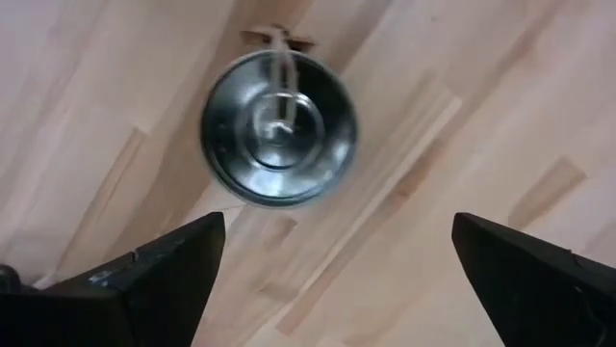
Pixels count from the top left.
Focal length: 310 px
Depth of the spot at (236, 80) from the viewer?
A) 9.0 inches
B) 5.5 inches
B
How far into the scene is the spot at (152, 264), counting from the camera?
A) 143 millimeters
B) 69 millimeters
B
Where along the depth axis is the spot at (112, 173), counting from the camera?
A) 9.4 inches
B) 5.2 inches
A
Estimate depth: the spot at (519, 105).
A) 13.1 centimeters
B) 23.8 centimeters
B
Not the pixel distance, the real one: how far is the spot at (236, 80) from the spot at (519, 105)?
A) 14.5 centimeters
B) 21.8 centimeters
B
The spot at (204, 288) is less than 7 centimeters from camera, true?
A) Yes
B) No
B
